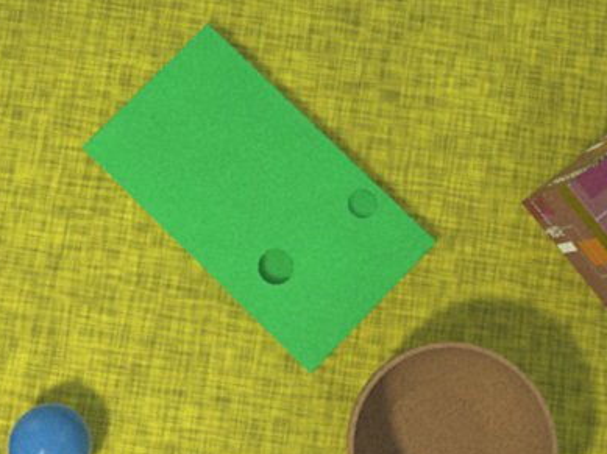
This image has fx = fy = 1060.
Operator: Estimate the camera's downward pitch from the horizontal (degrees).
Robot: 84
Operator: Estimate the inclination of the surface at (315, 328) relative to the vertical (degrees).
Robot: 90
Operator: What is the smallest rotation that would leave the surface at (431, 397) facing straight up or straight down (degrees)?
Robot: 0
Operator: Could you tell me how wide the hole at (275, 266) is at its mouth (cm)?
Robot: 2
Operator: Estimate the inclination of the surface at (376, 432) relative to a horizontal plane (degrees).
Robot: 41
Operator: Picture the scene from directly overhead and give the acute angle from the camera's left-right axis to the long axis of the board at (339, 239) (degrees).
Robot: 44
